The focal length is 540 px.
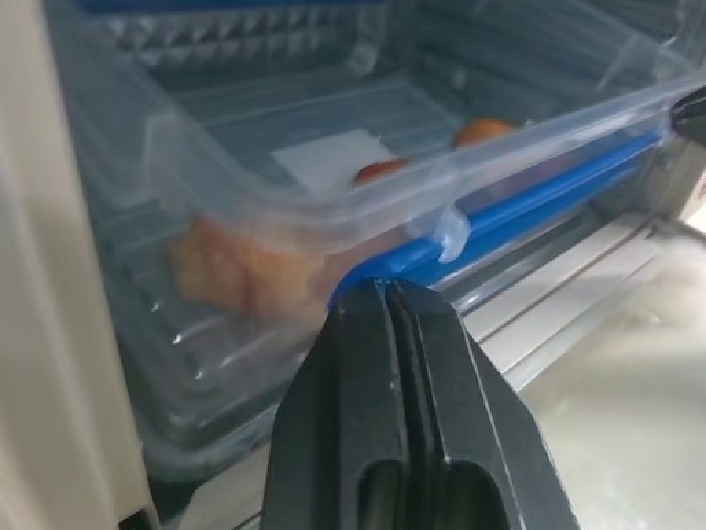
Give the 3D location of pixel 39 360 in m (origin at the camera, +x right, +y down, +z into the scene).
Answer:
(-0.049, 0.015, 0.083)

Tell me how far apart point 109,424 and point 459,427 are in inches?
2.74

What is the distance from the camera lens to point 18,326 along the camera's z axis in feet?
0.258

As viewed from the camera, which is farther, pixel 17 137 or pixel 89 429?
pixel 89 429

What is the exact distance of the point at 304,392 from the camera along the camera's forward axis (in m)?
0.070

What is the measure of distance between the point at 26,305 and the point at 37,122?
27 mm

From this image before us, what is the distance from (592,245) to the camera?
0.854ft

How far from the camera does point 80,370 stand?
0.089 m

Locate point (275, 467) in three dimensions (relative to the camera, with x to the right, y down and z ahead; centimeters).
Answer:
(-0.9, 2.3, 6.1)

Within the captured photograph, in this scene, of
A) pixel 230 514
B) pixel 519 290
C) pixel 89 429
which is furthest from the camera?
pixel 519 290

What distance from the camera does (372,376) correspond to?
66 mm

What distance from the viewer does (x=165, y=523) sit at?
135 mm

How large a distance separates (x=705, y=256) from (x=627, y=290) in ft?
0.211

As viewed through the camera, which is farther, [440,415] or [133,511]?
[133,511]

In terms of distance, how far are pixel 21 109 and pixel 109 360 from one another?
0.148ft

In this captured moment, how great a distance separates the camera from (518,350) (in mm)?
199

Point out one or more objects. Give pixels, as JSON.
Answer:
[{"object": "food container", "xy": [319, 195]}]

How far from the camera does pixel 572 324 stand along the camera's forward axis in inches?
8.74
